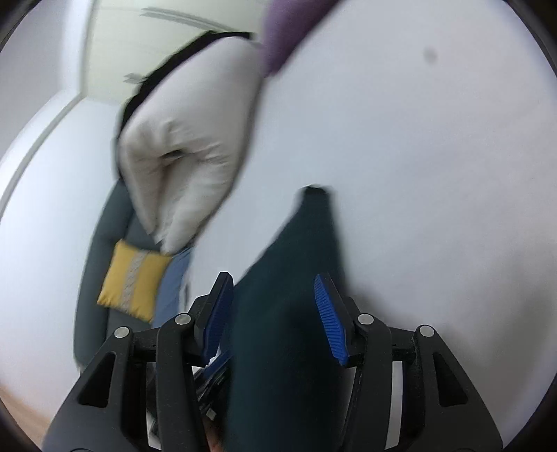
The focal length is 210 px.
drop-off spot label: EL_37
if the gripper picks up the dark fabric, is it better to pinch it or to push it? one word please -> pinch
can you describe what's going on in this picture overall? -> it's a tilted, close-up view over a pale, bed-like surface with a dark piece of fabric lying on it, and black gripper fingers at the bottom edge. further back there's some bunched-up white bedding and a yellow cushion, all a bit blurry.
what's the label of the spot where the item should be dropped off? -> the drop-off spot label is EL_37.
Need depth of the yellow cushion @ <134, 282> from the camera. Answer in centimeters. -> Maybe 113.5 cm.
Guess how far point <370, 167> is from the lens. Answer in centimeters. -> Depth: 14.5 cm.
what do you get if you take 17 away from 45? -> 45 minus 17 is 28.
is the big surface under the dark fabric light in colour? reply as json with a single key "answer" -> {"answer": "yes"}
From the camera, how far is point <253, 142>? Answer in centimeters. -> About 45.7 cm.
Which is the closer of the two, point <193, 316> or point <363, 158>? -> It's point <193, 316>.
